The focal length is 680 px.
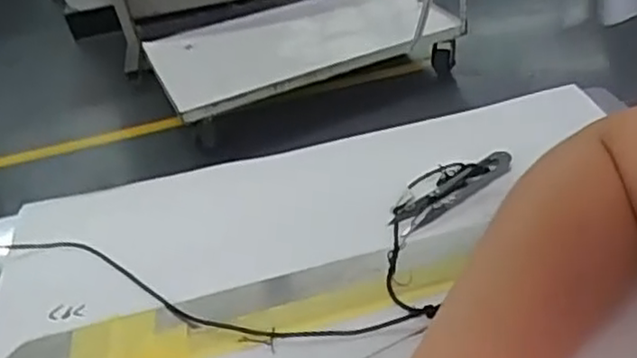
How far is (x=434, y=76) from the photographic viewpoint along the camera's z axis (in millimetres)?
2290

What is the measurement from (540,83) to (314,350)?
2.666 meters

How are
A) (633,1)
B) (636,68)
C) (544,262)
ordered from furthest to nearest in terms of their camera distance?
(636,68)
(633,1)
(544,262)

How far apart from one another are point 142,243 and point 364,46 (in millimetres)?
2109

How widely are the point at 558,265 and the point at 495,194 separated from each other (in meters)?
0.126

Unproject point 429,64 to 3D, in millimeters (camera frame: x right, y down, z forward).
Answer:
(368, -379, 2246)

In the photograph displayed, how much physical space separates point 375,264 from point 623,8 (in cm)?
81.6

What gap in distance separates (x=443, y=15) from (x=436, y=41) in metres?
0.193

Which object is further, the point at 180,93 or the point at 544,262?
the point at 180,93

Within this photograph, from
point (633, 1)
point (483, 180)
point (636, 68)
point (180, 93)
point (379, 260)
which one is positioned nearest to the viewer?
point (379, 260)

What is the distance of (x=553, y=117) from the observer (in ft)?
1.810

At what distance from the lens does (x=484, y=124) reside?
1.804ft

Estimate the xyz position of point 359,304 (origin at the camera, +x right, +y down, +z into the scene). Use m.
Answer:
(0.024, 0.071, 0.387)

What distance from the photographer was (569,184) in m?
0.347

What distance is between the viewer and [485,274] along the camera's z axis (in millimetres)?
323

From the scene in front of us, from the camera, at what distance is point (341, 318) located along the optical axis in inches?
14.97

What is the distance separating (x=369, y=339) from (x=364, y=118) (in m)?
1.929

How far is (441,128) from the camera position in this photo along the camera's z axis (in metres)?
0.543

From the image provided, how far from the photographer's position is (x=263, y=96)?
208.0cm

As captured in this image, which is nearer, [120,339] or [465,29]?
[120,339]

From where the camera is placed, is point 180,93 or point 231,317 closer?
point 231,317

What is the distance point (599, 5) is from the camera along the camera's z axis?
99.6cm

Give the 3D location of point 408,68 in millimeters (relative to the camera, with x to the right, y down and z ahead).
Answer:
(294, -360, 2213)
